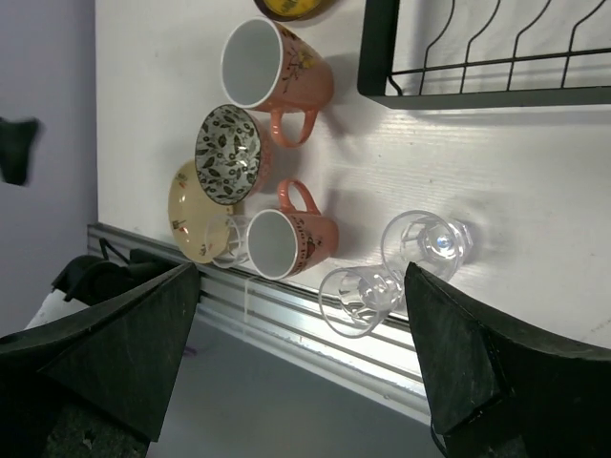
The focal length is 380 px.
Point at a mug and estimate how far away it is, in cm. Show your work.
Location: (255, 81)
Endpoints: (229, 38), (316, 115)
Span in the image = √((316 − 229)² + (115 − 38)²) = 116 px
True span ≈ 11.2 cm
Distance from the camera = focal length × true span / span in the image = 380 × 11.2 / 116 = 36.7 cm
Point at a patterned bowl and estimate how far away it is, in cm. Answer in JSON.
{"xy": [234, 143], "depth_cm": 44.4}
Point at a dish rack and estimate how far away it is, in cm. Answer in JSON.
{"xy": [435, 54], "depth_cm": 33.2}
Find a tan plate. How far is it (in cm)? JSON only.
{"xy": [192, 209], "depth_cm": 57.2}
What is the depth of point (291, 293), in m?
0.467
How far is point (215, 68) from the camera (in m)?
0.525
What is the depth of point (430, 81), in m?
0.340
